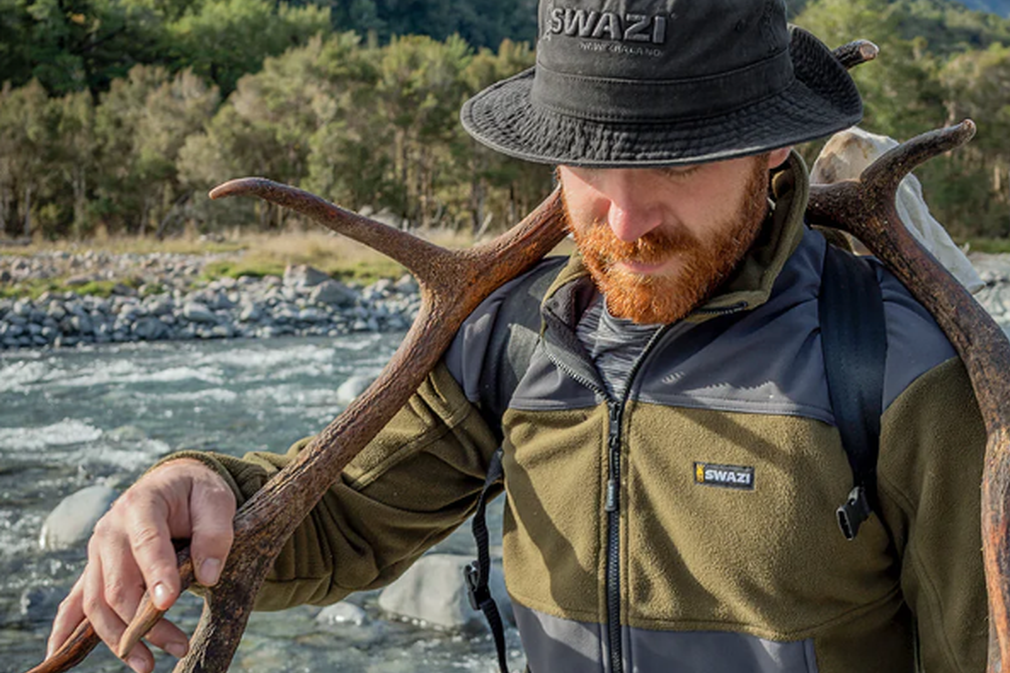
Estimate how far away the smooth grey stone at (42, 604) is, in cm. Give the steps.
Endpoints: (20, 596), (65, 596)
Physical size ≈ 21.3 cm
Size in pixels = 65 - 20 = 45 px
Focal length ≈ 1320 px
Depth = focal length * physical size / size in pixels = 1320 * 21.3 / 45 = 624.8 cm
